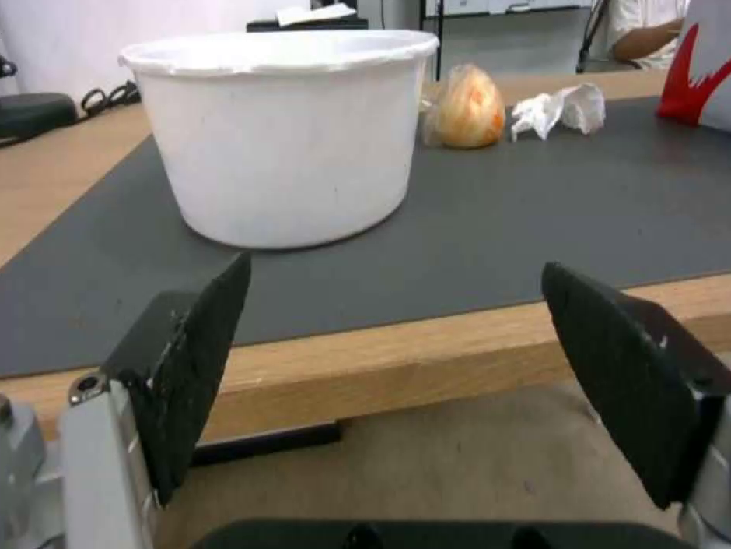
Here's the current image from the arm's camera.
### Next, the distance between the point at 490,122 and the point at 276,185.
A: 26.2 cm
B: 88.6 cm
C: 48.1 cm
A

### Work out how far the point at 126,36 is from the camera's viewpoint.
A: 123.3 cm
B: 68.2 cm
B

### For this image, determine the depth of the point at 276,185.
A: 22.3 cm
B: 42.2 cm
A

### How far away does the point at 24,223 sit from the point where this was shot?
A: 30.0 cm
B: 104.7 cm
C: 195.4 cm
D: 56.0 cm
A

### From the camera, how far is the point at 152,314?
A: 2.2 cm
B: 9.2 cm
C: 1.1 cm
D: 4.6 cm
B

